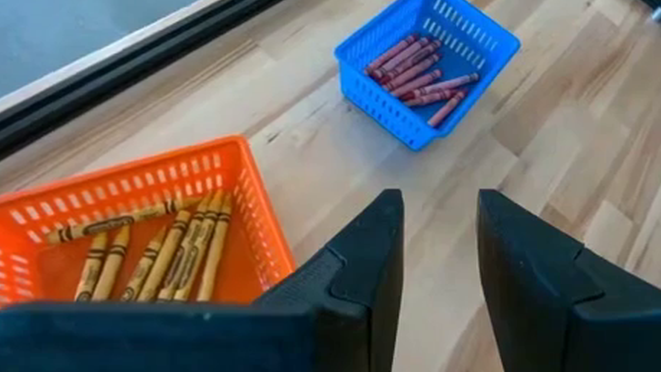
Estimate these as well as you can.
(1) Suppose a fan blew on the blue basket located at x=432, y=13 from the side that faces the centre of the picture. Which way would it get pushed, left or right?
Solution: Right
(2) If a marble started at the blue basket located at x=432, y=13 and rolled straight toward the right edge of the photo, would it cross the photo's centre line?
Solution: No
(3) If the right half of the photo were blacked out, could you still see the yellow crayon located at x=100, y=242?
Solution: Yes
